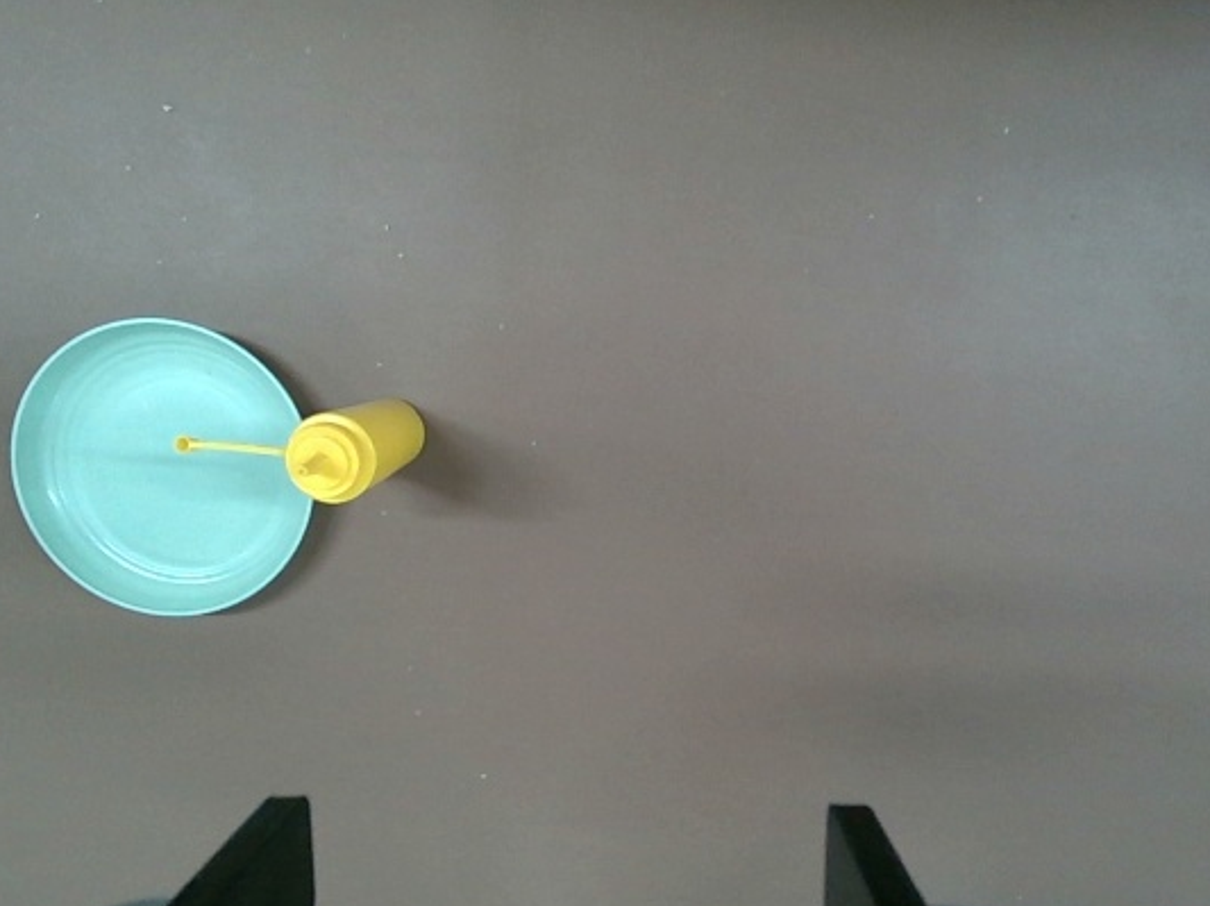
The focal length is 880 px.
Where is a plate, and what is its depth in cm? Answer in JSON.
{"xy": [166, 532], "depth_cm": 60.1}
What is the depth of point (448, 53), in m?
0.558
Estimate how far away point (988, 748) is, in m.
0.647
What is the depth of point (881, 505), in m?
0.613
